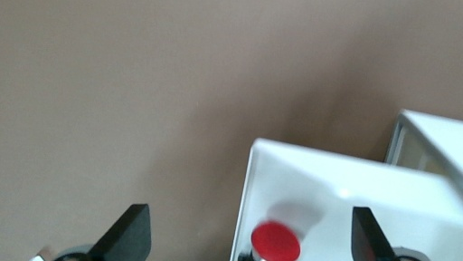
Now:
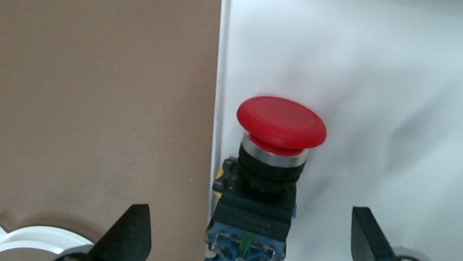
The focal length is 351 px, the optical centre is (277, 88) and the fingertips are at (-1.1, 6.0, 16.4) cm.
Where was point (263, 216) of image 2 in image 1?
out of view
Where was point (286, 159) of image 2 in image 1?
out of view
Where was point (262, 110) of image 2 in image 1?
[265, 236]
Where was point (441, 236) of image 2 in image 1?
out of view
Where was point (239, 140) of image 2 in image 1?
[251, 249]
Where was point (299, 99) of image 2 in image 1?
[290, 225]
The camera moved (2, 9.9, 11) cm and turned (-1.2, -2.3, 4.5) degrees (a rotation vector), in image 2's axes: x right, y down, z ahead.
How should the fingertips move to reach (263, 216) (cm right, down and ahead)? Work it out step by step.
Match in image 1: out of view, so can't triangulate
Depth by eye ≈ 15.6 cm
Right of the camera = (x - centre x) · depth / focal length = (263 - 277) · 15.6 / 351 = -0.6 cm
Down from the camera = (y - centre y) · depth / focal length = (216 - 88) · 15.6 / 351 = 5.7 cm
From the fingertips = (right, down, depth) - fingertips = (-0.6, 5.7, 15.6) - (-1.1, 6.0, 16.4) = (0.5, -0.3, -0.8) cm
Would closing now pinch that exact spot? yes
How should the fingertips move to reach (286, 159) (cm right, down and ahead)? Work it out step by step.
Match in image 1: out of view, so can't triangulate
Depth by eye ≈ 14.8 cm
Right of the camera = (x - centre x) · depth / focal length = (286 - 277) · 14.8 / 351 = 0.4 cm
Down from the camera = (y - centre y) · depth / focal length = (159 - 88) · 14.8 / 351 = 3.0 cm
From the fingertips = (right, down, depth) - fingertips = (0.4, 3.0, 14.8) - (-1.1, 6.0, 16.4) = (1.5, -3.0, -1.6) cm
Would closing now pinch that exact spot? no
